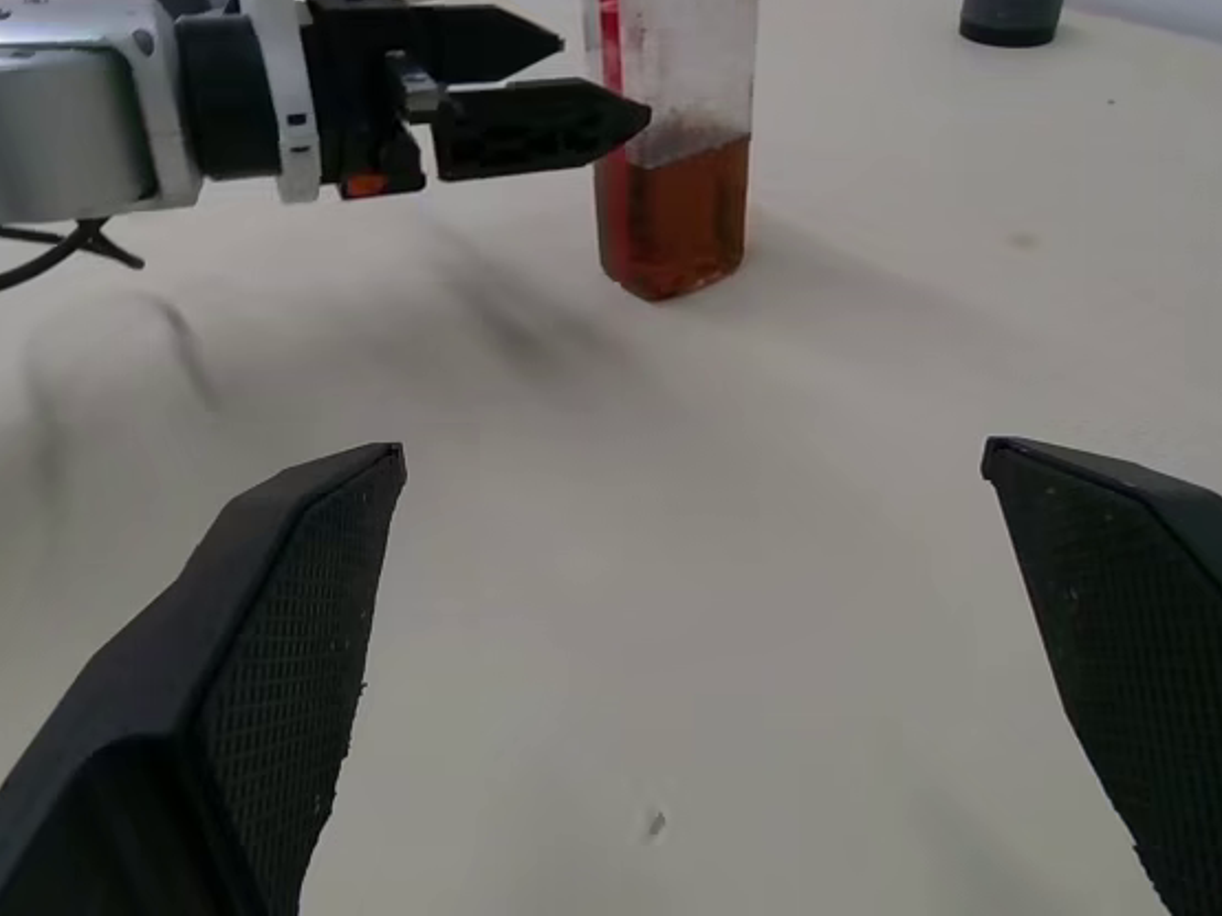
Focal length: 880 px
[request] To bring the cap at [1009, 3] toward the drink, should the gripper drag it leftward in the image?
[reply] yes
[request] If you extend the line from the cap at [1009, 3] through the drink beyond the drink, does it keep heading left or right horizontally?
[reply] left
